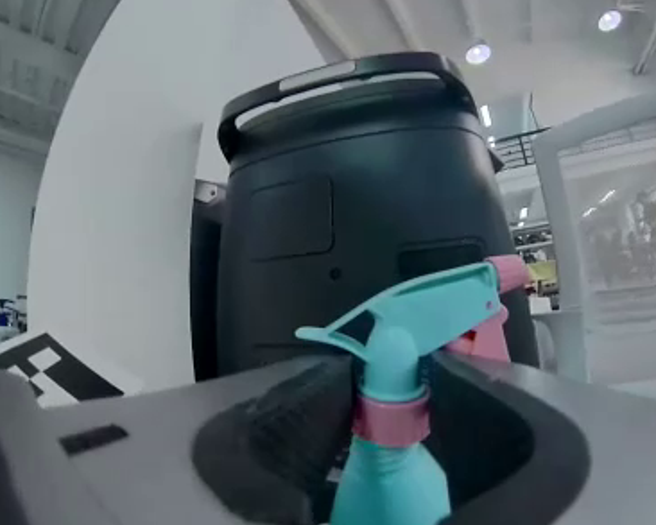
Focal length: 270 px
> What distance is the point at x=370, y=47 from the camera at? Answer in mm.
4494
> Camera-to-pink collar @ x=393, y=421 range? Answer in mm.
98
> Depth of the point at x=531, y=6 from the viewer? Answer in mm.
2514
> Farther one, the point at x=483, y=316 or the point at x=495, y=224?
point at x=495, y=224
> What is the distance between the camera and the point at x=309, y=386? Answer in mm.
85
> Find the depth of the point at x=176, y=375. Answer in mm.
406
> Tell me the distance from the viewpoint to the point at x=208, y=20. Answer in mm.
458
